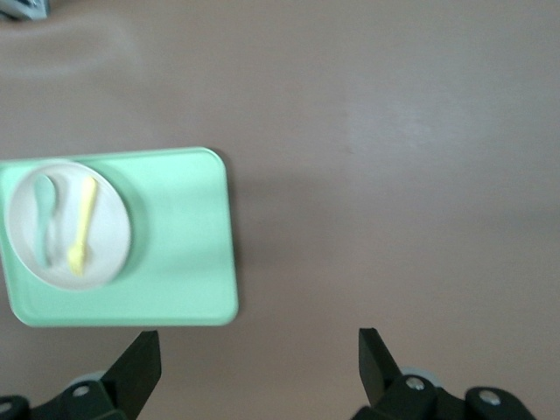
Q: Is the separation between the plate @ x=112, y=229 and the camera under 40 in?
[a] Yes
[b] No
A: [a]
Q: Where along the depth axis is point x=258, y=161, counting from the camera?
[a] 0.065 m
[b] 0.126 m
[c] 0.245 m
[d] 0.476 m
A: [d]
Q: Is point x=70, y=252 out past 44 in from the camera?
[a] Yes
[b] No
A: [b]
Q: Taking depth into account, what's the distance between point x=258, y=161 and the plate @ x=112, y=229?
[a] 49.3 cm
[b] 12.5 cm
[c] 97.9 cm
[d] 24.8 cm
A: [d]
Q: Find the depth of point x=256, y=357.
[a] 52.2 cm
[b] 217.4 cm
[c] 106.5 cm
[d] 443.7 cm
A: [a]
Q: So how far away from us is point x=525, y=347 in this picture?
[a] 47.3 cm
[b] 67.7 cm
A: [a]
